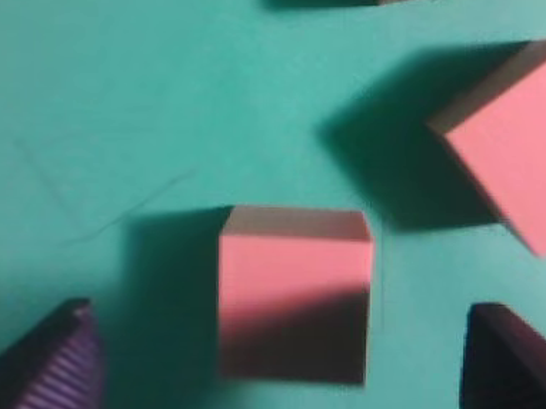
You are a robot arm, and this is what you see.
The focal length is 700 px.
1. Report the point-to-point distance between pixel (505, 219) and pixel (175, 138).
1: 5 cm 2: 7 cm
2
2. Distance of pixel (215, 318) relative to pixel (247, 172)?
1: 4 cm 2: 1 cm 3: 2 cm 4: 7 cm
1
3. Report the point-to-point distance between pixel (282, 116) and pixel (259, 326). In cm, please. Round it.
5 cm
4. How far into the scene is pixel (506, 110), counting from the camera?
1: 8 cm 2: 12 cm 3: 19 cm
2
5. How much further from the lens than pixel (505, 219) is pixel (215, 318)?
1: 2 cm 2: 6 cm 3: 1 cm 4: 3 cm
4
6. Is pixel (259, 326) farther from the camera than pixel (175, 138)?
1: No 2: Yes
1
7. What's the depth of pixel (247, 172) in this frame?
1: 16 cm 2: 23 cm 3: 33 cm 4: 48 cm
1
8. Compute the depth of pixel (282, 116) in camera coordinates.
1: 107 cm 2: 16 cm 3: 56 cm 4: 30 cm
2
